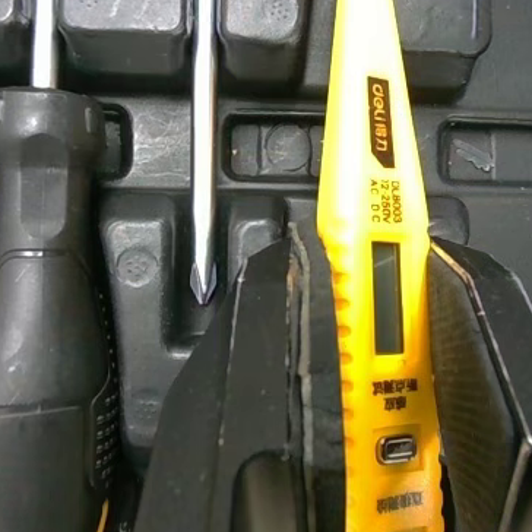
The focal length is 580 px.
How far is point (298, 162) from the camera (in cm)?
11.5
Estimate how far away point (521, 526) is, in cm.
6.1
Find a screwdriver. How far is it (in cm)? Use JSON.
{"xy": [31, 364], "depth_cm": 8.9}
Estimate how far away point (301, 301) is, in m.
0.076
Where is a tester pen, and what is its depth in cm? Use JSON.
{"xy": [367, 103], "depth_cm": 9.6}
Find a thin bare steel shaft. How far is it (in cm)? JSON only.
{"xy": [203, 103], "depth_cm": 10.6}
